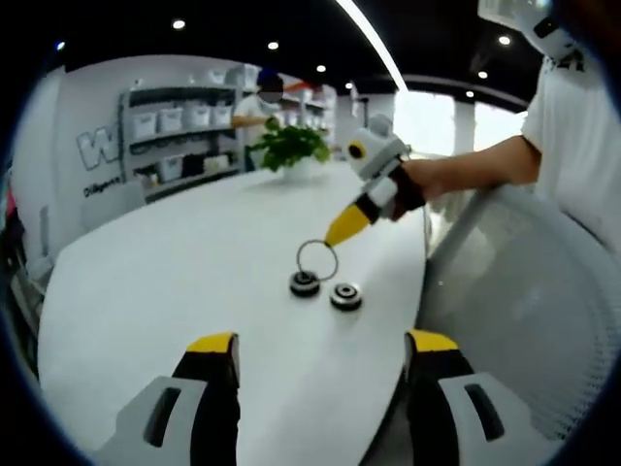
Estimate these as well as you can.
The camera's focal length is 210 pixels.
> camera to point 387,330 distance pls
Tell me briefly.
Roughly 0.218m.
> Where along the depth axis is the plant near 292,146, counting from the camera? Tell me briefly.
0.823m or so.
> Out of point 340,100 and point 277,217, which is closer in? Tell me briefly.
Point 277,217, it seems.
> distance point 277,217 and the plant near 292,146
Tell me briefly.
Around 0.441m, point to point.
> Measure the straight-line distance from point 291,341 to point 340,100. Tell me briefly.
Approximately 5.772m.
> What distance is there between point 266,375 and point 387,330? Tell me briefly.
Looks like 0.145m.
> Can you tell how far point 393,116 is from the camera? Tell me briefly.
Roughly 4.288m.
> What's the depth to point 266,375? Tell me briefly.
Roughly 0.168m from the viewpoint.
